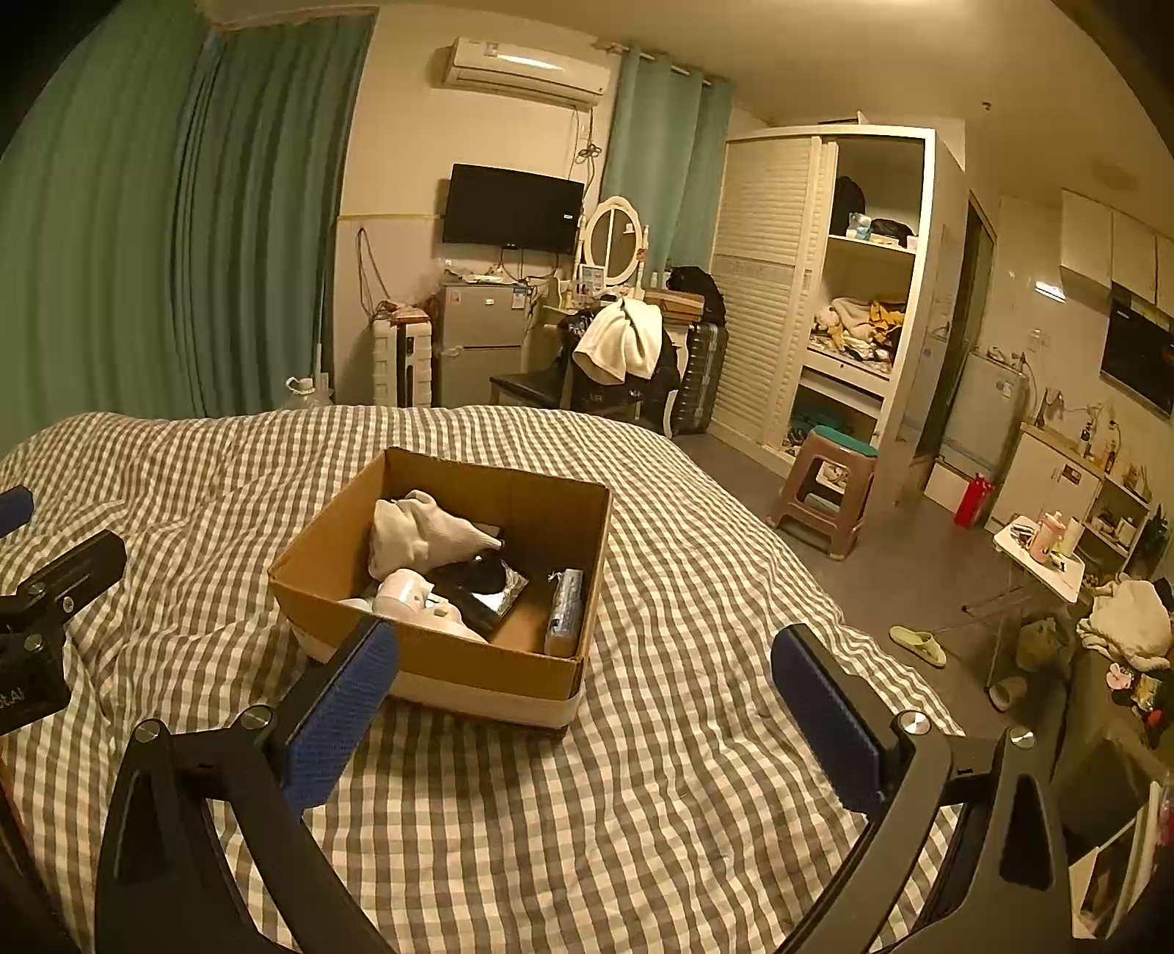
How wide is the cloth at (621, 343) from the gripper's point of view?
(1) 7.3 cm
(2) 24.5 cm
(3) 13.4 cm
2
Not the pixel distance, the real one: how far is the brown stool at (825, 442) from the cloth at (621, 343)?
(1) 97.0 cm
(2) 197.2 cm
1
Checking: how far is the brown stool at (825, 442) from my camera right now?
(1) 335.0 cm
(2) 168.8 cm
2
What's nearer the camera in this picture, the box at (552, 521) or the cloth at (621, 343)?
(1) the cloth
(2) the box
2
